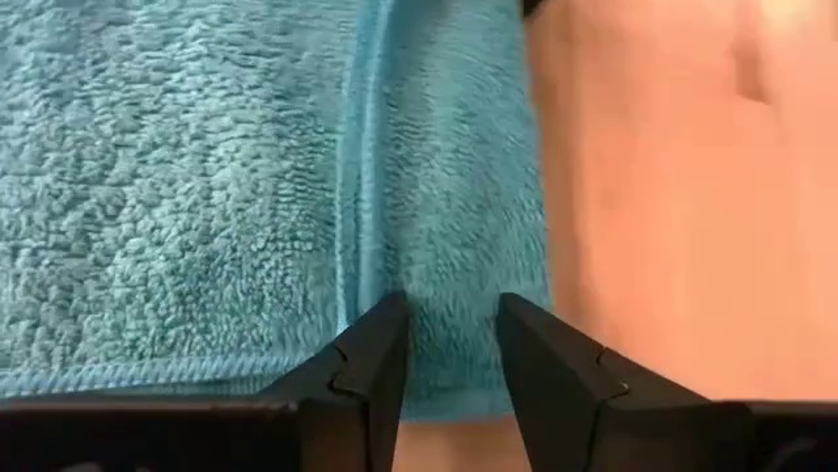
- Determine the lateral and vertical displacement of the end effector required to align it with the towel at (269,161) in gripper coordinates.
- left 2.0 inches and up 1.5 inches
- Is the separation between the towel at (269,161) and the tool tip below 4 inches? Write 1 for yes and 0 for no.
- 1
